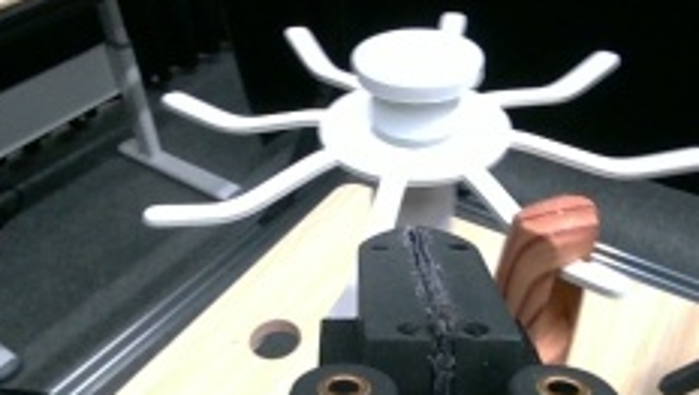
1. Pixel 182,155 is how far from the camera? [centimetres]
209
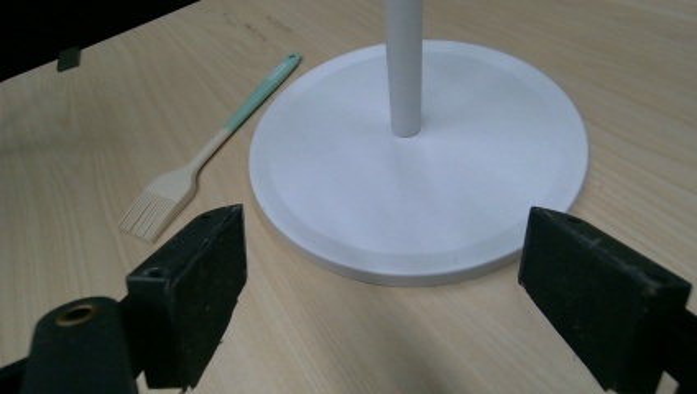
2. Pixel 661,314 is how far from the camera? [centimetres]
6
